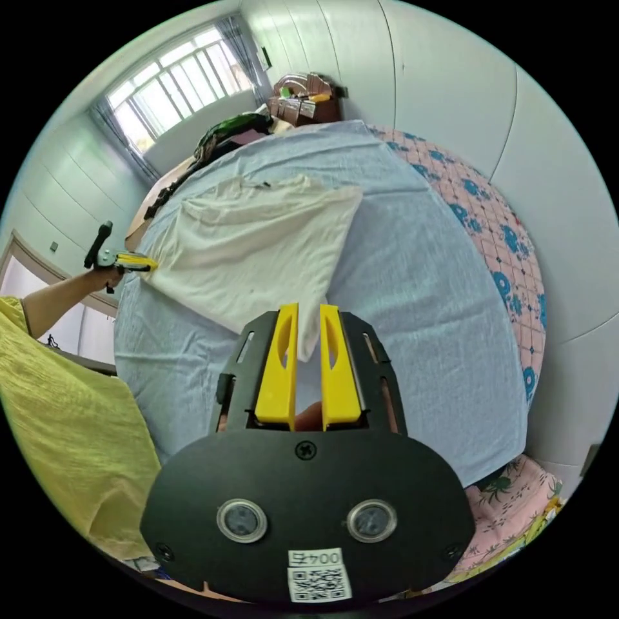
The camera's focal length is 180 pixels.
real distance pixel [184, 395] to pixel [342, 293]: 15.3 inches
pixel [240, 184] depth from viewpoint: 19.8 inches
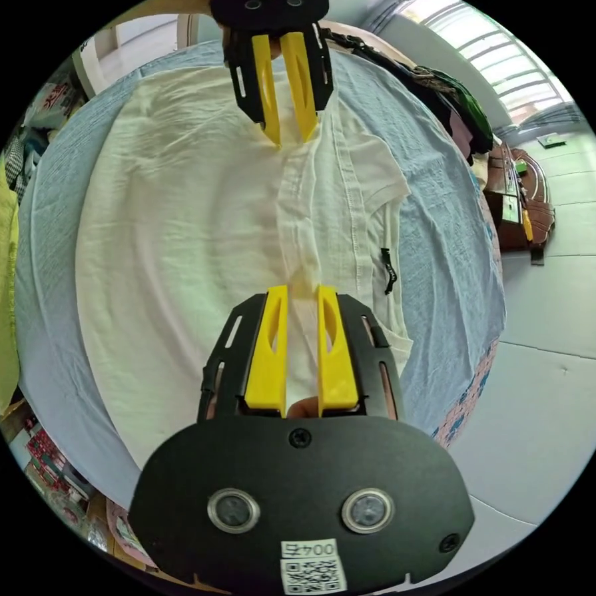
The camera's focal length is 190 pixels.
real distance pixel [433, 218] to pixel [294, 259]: 11.4 inches
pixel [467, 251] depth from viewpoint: 12.4 inches
